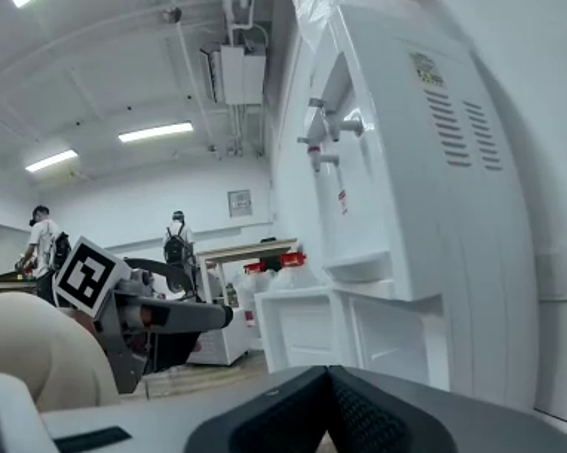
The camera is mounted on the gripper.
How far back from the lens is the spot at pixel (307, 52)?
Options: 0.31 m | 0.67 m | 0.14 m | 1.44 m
1.44 m
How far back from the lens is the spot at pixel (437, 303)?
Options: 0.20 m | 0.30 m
0.20 m
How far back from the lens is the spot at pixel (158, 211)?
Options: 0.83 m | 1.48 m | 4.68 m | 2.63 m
4.68 m
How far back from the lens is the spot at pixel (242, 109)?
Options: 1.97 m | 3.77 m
3.77 m
